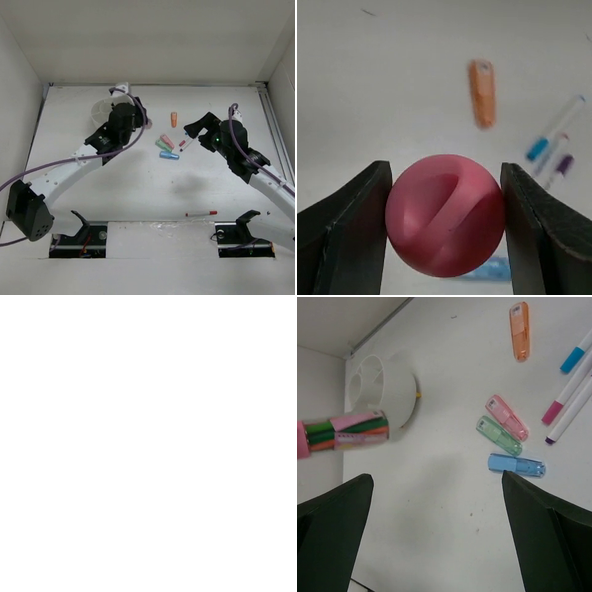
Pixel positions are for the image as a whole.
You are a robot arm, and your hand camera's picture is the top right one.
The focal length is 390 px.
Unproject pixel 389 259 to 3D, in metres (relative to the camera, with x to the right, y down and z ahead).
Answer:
(-0.052, 0.108, 0.380)

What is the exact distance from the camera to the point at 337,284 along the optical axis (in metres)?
0.086

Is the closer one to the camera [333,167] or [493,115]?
[333,167]

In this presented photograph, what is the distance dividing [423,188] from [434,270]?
0.084 ft

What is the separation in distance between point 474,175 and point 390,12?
0.385 metres

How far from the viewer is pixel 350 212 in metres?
0.098

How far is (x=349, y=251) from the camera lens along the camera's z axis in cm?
9.4

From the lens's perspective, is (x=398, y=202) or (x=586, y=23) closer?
(x=398, y=202)

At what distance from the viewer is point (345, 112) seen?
16.18 inches

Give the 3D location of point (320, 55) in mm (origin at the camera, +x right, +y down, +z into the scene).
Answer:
(-135, -101, 422)

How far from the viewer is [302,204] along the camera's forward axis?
372mm

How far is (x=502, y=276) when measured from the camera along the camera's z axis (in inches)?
15.84

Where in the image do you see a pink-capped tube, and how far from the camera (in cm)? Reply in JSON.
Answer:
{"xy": [445, 232], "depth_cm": 12.0}

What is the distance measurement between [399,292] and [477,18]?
0.345m

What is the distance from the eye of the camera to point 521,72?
19.61 inches

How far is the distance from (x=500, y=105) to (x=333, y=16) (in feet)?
0.727

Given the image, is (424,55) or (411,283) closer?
(411,283)

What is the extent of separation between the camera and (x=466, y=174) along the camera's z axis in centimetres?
12.9
